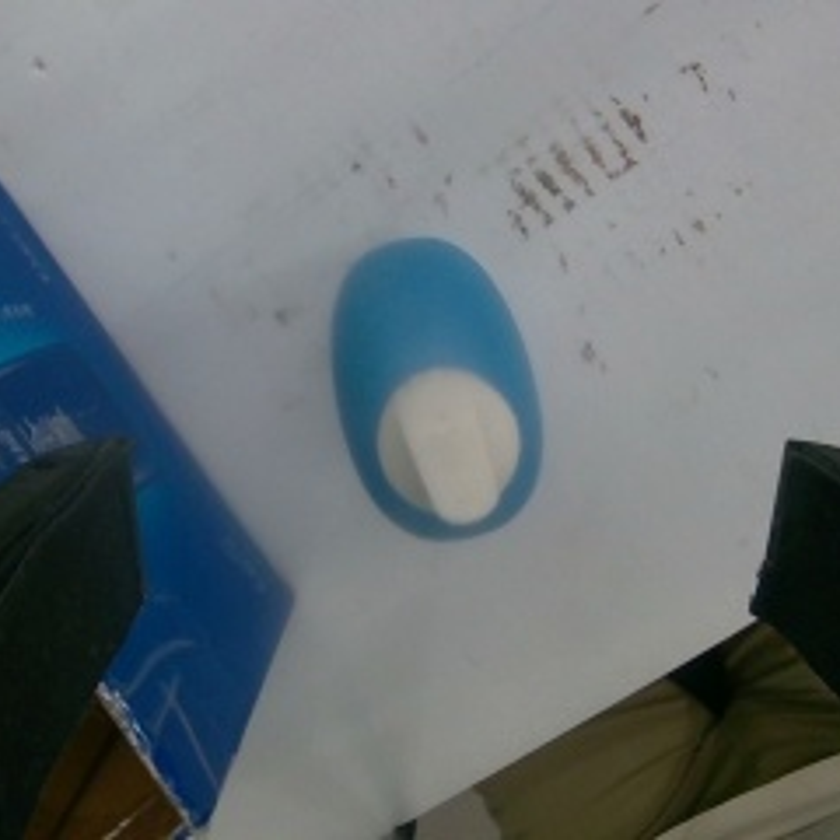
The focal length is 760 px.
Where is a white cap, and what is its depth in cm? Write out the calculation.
Location: (446, 439)
Edge pixels: (385, 405), (513, 478)
Size in pixels = √((513 − 385)² + (478 − 405)²) = 147 px
Real size ≈ 3.4 cm
Depth = focal length × real size ÷ size in pixels = 760 × 3.4 ÷ 147 = 17.6 cm
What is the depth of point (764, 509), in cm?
37.0
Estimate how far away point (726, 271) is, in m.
0.35
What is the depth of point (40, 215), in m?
0.35
